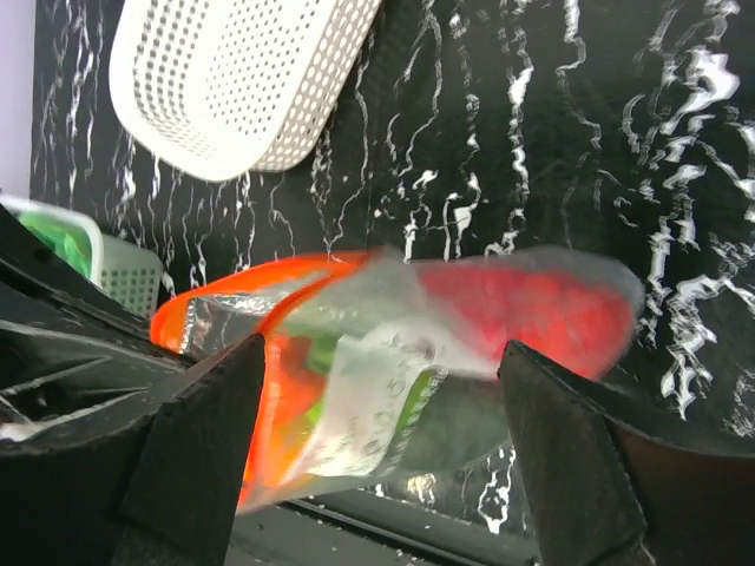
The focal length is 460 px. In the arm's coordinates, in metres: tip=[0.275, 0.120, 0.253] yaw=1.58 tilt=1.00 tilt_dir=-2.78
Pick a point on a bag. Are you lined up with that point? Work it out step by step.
Bag: pixel (373, 374)
Spot straight below the gripper: (524, 323)
Error right in the picture ≈ -0.014 m
Error up in the picture ≈ -0.012 m
Picture right, in the arm's axes = (cos(yaw), sin(yaw)) = (cos(1.58), sin(1.58)) = (-0.009, 1.000)
Picture up, in the arm's axes = (-sin(yaw), cos(yaw)) = (-1.000, -0.009)
Move = error right * picture right + error up * picture up = -0.014 * (-0.009, 1.000) + (-0.012) * (-1.000, -0.009) = (0.012, -0.014) m
Target = tip + move = (0.275, 0.120) + (0.012, -0.014) = (0.287, 0.106) m
Distance to move = sqrt(0.012^2 + (-0.014)^2) = 0.018 m
Lined up (within 0.02 m)? 0.018 < 0.02, so yes
